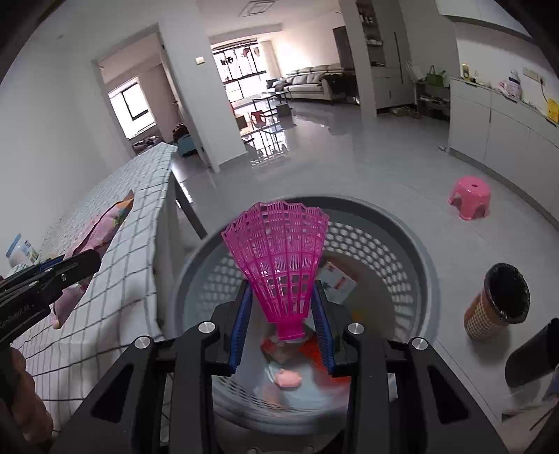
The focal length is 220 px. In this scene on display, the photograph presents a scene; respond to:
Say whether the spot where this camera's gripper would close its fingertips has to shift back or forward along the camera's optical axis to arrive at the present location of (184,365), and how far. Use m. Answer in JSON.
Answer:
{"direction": "back", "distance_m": 0.075}

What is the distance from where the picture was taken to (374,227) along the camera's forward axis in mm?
238

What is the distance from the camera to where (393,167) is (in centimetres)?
160.9

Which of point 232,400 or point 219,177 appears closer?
point 232,400

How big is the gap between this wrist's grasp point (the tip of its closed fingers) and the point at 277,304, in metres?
0.016

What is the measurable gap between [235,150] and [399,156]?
5.840 feet

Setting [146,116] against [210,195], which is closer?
[210,195]

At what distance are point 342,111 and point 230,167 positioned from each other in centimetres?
237.3

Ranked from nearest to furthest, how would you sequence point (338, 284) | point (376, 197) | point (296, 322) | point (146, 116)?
point (296, 322), point (338, 284), point (376, 197), point (146, 116)

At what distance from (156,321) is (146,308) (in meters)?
0.018

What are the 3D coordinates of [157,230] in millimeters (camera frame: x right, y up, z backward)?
(-170, 11, -261)

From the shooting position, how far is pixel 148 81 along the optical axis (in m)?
3.695

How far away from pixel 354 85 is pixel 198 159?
10.593 feet

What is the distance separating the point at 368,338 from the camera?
0.222 feet

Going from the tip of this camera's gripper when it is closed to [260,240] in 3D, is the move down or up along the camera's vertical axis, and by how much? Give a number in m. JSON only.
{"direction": "up", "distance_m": 0.035}

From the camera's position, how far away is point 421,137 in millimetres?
1971

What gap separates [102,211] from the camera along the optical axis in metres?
0.444

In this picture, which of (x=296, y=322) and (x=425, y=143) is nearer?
(x=296, y=322)

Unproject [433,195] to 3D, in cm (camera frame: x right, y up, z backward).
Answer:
(111.1, 31.3, -125.0)

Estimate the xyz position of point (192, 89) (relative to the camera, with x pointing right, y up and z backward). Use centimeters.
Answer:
(-89.4, 152.3, -166.9)

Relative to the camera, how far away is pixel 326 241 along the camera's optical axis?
0.307m

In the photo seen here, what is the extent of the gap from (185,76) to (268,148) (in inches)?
53.29

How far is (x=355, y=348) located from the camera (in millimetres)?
68

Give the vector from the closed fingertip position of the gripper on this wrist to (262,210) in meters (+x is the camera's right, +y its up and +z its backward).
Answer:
(-0.012, 0.053, -0.001)

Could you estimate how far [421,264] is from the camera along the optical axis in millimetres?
163

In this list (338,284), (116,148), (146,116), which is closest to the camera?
(338,284)

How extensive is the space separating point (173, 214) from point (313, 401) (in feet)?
2.022
